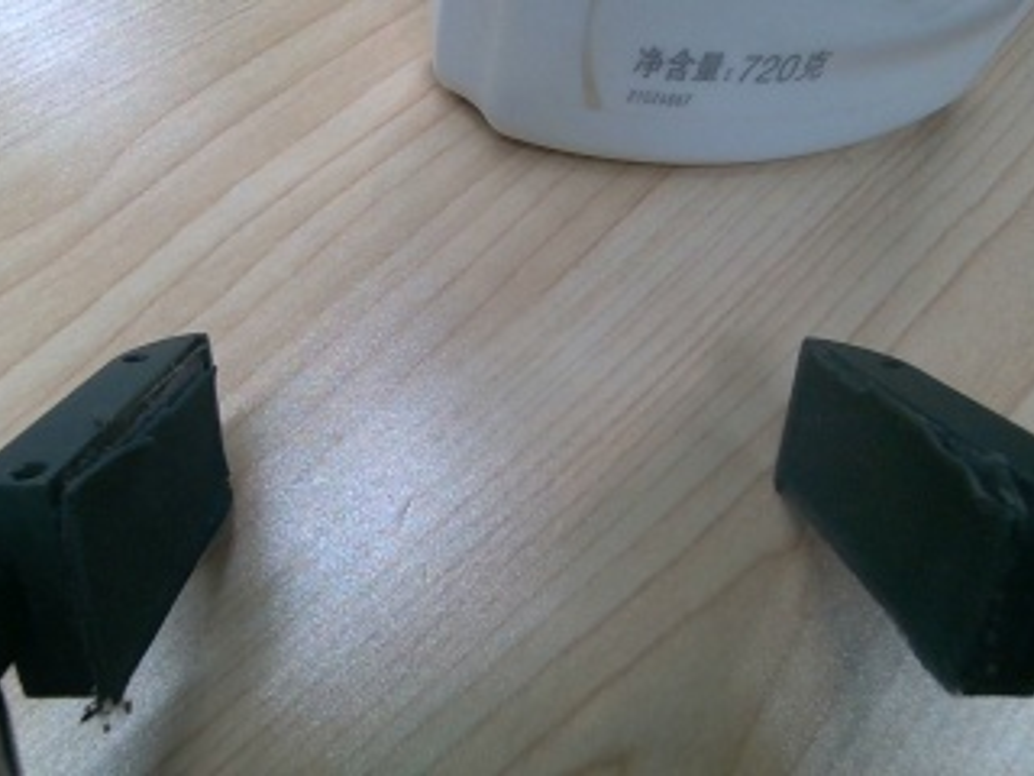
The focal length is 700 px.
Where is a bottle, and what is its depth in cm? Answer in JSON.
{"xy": [683, 82], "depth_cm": 10.8}
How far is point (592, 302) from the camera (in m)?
0.116
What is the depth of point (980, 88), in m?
0.138
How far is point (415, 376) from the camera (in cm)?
10.9
